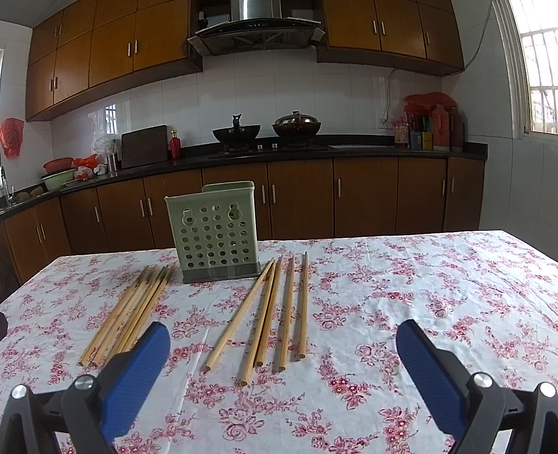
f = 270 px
Kindly provide the distance between point (134, 120) and point (128, 100). Measure in m.
0.21
What's the depth to point (128, 100) in m?
1.87
Need to know if point (134, 120) is further from the camera than point (92, 330). Return a boolean.
True
How far is point (112, 70) from me, looking through this camera in m?
1.45
depth from camera for point (85, 128)
Measure in m.
1.90
Camera distance of point (344, 112) in m?
1.97
